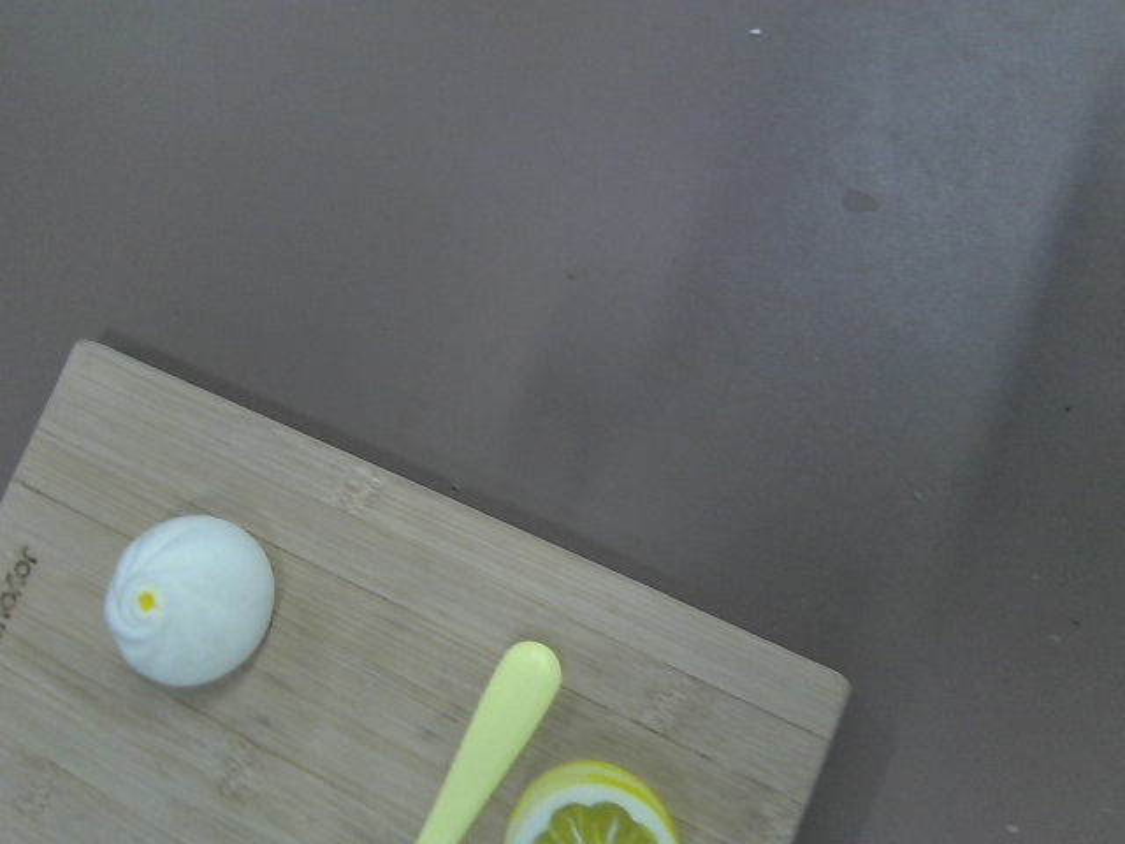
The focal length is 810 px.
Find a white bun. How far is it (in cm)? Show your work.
Location: (187, 598)
Endpoints: (189, 516), (189, 686)
Span in the image = 686 − 516 = 170 px
True span ≈ 5.9 cm
Depth = focal length × true span ÷ span in the image = 810 × 5.9 ÷ 170 = 28.1 cm
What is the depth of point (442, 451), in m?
0.32
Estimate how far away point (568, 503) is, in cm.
31.0
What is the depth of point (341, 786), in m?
0.29
